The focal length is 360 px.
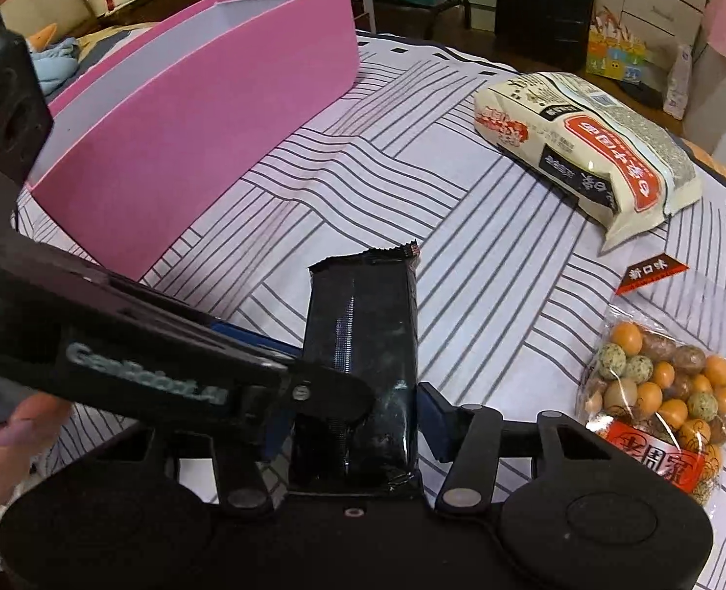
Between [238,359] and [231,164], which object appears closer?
[238,359]

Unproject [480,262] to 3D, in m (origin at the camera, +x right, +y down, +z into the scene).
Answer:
(0.062, -0.018, 0.186)

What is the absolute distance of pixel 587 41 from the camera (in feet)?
2.941

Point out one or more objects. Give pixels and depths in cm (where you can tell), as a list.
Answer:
- red label [651, 455]: 10.8 cm
- pale painted nail [14, 431]

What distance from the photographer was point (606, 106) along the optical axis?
200mm

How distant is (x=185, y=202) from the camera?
216 mm

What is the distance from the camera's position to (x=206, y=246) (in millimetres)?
218

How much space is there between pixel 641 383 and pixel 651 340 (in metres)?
0.024

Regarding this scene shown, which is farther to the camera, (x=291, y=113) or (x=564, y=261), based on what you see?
(x=291, y=113)

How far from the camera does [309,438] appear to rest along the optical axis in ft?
0.390

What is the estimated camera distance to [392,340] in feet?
0.458

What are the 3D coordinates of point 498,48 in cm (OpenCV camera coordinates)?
(51.8, -94.6, 109.5)

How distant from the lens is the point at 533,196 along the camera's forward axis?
0.206 m

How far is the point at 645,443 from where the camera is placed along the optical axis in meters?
0.112

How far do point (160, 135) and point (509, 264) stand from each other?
209 mm

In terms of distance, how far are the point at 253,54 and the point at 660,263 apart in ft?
0.867

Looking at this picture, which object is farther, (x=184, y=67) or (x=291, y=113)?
(x=291, y=113)

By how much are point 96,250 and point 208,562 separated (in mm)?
203
